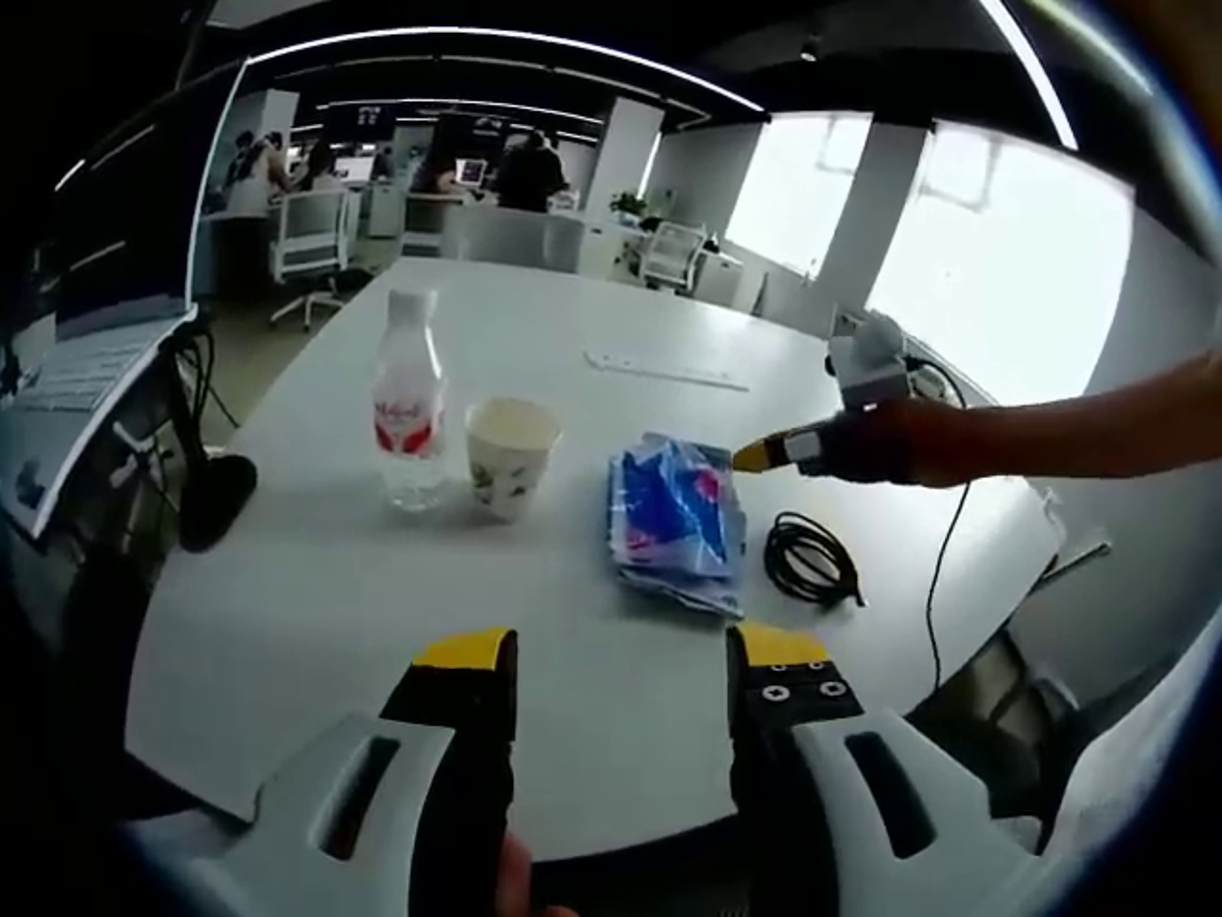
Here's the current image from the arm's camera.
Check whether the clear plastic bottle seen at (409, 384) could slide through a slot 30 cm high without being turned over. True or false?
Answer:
True.
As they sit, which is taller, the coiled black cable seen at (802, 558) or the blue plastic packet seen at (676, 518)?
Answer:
It's the blue plastic packet.
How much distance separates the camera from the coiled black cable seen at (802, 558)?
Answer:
It's roughly 36.4 cm from the lens.
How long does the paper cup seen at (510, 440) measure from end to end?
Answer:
Roughly 9.7 cm at its longest.
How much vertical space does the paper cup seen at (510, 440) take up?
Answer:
I'd say 7.8 cm.
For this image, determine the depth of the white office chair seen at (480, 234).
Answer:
About 97.3 cm.
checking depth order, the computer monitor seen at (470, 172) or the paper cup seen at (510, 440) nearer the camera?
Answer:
The paper cup is closest.
